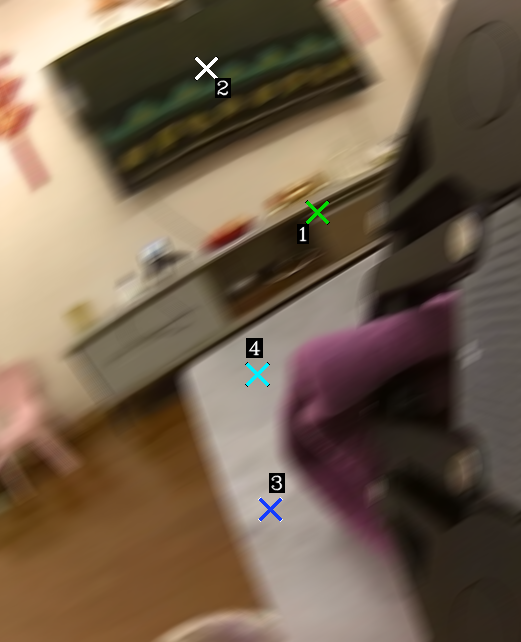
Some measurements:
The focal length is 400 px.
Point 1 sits 1.58 m from the camera.
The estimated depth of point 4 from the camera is 0.38 m.
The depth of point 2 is 1.54 m.
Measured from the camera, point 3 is 0.22 m away.
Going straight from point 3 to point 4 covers 0.17 m.
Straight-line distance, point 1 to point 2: 0.86 m.
